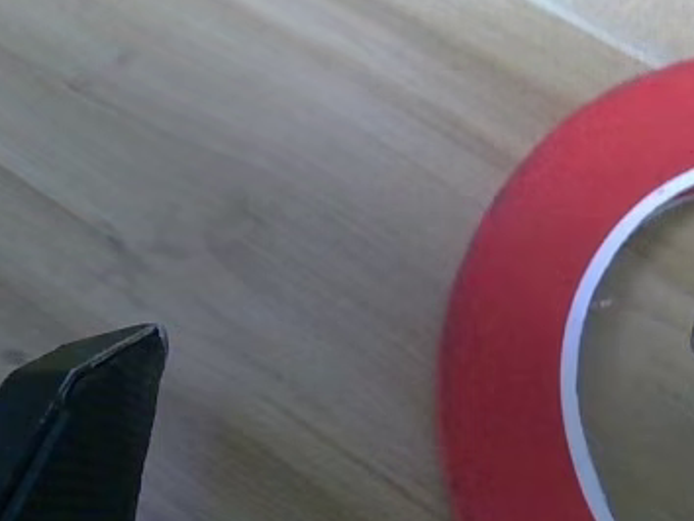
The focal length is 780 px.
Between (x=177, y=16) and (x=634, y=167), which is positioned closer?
(x=634, y=167)

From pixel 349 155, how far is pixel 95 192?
4.6 centimetres

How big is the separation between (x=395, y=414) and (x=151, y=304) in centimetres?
4.5

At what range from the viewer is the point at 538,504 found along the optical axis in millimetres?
109

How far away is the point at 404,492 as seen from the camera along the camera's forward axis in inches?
4.75

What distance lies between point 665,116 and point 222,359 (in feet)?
0.278

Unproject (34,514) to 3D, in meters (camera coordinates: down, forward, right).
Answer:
(0.021, 0.063, -0.026)

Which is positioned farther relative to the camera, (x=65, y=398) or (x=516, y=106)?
(x=516, y=106)

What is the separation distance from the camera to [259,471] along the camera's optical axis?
0.401ft

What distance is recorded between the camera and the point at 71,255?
136mm

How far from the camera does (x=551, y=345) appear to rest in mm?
116

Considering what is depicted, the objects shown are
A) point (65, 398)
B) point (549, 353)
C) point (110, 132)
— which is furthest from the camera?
point (110, 132)

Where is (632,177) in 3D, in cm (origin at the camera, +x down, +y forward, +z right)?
(-1.4, 12.6, 4.7)

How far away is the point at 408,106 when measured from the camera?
145mm

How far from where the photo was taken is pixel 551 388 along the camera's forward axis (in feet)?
0.375

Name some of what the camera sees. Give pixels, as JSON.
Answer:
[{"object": "red tape", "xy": [683, 469]}]

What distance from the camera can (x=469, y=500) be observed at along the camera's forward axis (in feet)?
0.360

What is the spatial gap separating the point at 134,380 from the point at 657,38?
117 millimetres
